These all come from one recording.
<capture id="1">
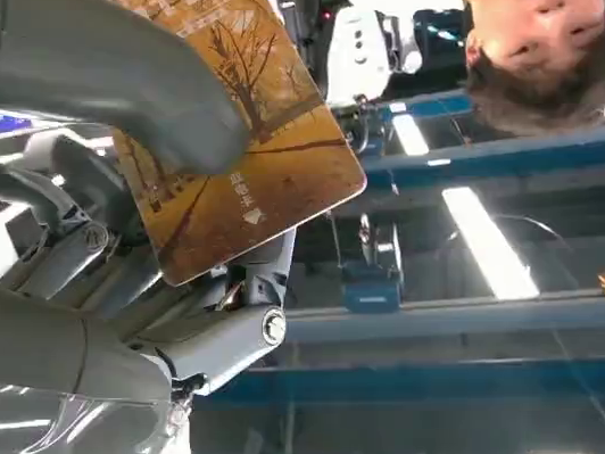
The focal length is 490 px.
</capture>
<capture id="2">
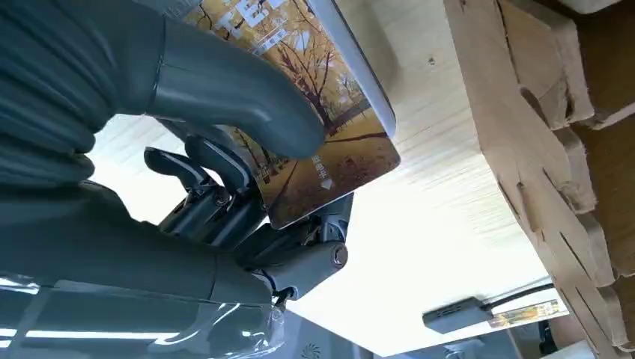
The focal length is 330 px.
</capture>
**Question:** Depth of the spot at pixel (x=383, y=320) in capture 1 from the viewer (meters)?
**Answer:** 2.33 m

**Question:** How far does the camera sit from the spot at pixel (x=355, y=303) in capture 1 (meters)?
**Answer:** 2.32 m

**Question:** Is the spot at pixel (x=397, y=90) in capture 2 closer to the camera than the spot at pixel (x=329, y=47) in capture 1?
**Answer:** Yes

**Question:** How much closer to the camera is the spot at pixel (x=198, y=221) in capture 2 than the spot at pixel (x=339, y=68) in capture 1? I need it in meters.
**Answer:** 1.79 m

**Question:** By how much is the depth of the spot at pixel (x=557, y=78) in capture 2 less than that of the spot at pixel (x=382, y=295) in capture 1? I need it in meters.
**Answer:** 2.19 m

